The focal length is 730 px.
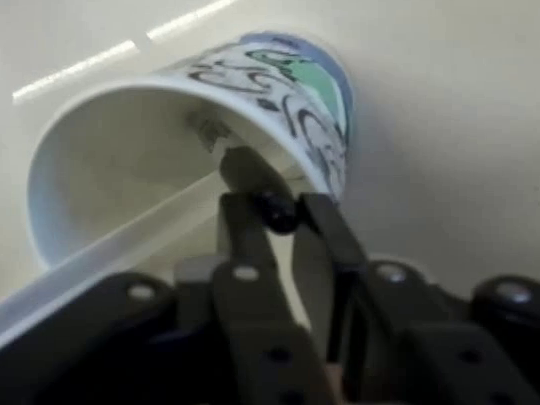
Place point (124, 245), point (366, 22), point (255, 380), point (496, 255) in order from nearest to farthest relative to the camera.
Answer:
1. point (255, 380)
2. point (124, 245)
3. point (366, 22)
4. point (496, 255)

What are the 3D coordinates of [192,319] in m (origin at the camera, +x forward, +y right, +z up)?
(0.123, -0.013, -0.020)

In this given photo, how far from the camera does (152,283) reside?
0.12m

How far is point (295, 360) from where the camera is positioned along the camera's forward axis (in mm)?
99

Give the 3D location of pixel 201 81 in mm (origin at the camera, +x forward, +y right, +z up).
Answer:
(171, -16, 28)

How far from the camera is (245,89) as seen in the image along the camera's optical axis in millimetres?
179

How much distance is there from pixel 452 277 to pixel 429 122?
2.53 inches

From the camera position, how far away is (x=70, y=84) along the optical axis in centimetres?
31.0

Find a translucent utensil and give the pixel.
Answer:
[25,311]

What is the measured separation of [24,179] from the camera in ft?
1.11

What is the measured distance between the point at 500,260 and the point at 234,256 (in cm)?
18.1

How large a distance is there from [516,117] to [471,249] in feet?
0.18

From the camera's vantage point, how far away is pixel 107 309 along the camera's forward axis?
11.4cm

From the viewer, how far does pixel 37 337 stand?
10.5cm

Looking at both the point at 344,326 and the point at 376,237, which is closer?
the point at 344,326

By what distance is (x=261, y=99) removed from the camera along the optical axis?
17.8 cm

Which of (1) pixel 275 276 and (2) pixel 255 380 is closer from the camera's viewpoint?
(2) pixel 255 380

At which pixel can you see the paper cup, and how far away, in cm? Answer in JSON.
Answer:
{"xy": [299, 98], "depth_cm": 19.8}

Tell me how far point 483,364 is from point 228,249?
0.06 m
